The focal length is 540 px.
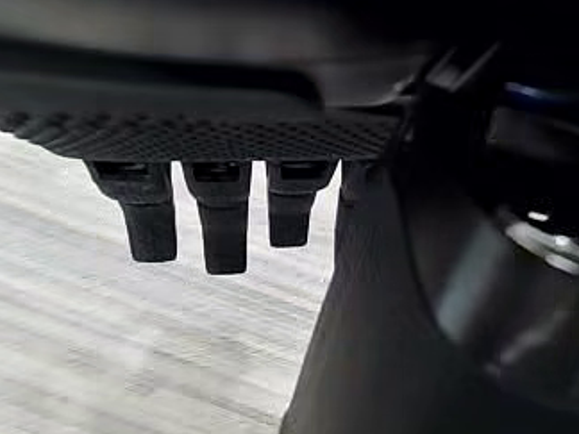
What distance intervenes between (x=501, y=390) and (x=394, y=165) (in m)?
0.028

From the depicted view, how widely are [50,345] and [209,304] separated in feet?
0.590

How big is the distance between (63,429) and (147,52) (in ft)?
1.990

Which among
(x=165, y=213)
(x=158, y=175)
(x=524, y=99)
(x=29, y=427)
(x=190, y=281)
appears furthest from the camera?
(x=190, y=281)

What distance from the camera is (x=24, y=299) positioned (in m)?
0.622

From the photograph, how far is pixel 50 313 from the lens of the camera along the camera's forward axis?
61.9 centimetres

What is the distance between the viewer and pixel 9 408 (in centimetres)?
57.3

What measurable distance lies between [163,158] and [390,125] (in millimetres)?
42

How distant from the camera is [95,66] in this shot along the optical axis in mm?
65

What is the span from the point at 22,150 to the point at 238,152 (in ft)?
2.291

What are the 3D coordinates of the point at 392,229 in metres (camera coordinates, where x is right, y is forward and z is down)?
(0.012, 0.065, 0.001)

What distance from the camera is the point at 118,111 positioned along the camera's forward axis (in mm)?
74

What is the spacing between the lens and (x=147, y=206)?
151 millimetres

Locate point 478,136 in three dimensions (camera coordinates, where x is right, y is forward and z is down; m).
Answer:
(0.020, 0.058, -0.009)

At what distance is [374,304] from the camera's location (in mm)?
67

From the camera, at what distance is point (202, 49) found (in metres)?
0.060

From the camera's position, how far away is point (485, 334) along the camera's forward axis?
0.187 feet

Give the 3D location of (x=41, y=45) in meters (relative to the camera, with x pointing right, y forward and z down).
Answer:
(-0.028, 0.063, -0.020)

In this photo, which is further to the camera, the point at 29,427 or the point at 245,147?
the point at 29,427

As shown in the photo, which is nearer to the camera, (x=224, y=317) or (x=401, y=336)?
(x=401, y=336)

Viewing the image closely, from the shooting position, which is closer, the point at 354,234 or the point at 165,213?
the point at 354,234

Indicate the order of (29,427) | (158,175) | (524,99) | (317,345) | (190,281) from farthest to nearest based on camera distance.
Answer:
(190,281), (29,427), (158,175), (317,345), (524,99)
